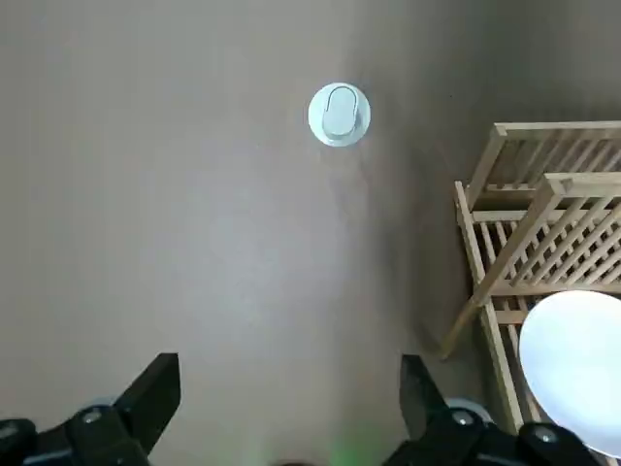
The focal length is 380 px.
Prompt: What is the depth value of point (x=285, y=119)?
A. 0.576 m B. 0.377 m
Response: A.

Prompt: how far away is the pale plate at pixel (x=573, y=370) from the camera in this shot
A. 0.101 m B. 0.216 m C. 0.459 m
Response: C.

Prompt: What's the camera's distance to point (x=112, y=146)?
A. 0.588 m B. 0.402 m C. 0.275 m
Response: A.

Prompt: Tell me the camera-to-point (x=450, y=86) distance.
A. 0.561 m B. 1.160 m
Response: A.

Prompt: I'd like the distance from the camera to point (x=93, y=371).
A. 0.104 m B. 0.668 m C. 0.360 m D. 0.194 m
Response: B.

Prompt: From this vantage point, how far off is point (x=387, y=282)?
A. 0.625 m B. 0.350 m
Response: A.

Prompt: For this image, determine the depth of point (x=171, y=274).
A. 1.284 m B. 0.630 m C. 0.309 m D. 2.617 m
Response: B.

